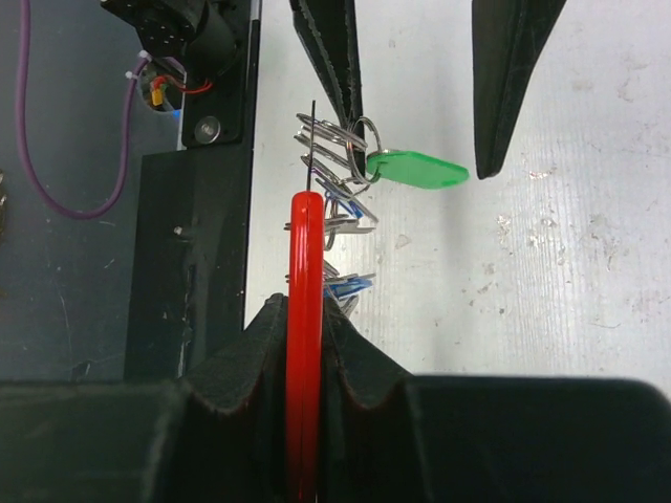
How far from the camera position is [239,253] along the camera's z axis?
0.434m

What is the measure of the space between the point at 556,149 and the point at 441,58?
0.127 meters

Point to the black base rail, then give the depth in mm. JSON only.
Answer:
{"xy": [189, 220], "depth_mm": 457}

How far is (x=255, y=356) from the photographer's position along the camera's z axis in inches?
3.65

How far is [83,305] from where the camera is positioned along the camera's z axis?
482 millimetres

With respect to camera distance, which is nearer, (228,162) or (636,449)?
(636,449)

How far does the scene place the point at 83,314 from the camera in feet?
1.576

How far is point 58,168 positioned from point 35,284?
0.142 meters

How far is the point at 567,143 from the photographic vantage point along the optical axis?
36.2 cm

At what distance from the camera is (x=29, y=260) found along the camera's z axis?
51.9 cm

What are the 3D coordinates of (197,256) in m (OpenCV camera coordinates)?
(-0.137, 0.005, 0.447)

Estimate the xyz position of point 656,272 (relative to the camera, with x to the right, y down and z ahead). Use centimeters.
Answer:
(22.6, 1.5, 33.0)

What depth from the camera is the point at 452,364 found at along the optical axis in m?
0.361

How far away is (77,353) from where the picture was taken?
1.556 ft

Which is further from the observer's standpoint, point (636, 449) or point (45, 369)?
point (45, 369)

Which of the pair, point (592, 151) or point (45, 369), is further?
point (45, 369)

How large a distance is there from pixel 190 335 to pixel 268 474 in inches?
14.74

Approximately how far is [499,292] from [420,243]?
2.84 inches
